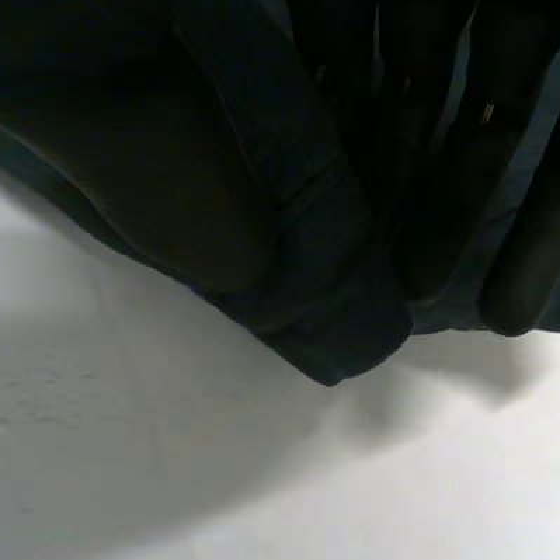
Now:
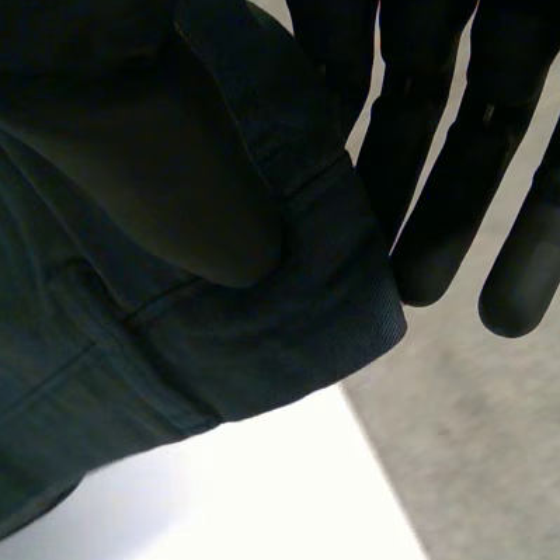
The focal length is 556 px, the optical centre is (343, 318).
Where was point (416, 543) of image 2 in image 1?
out of view
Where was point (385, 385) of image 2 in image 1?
out of view
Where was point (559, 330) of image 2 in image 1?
out of view
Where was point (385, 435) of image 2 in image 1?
out of view
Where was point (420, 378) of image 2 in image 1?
out of view
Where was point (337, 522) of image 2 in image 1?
out of view
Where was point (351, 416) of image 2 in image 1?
out of view
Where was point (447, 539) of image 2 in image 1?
out of view
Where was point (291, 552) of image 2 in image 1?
out of view
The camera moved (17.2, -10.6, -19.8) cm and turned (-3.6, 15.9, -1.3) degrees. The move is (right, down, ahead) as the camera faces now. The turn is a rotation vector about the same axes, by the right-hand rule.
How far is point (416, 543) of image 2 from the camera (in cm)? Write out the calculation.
In image 1: out of view, so can't triangulate
Depth by eye: about 75.2 cm
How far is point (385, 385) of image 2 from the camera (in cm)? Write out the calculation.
In image 1: out of view, so can't triangulate
Depth by eye: about 76.3 cm
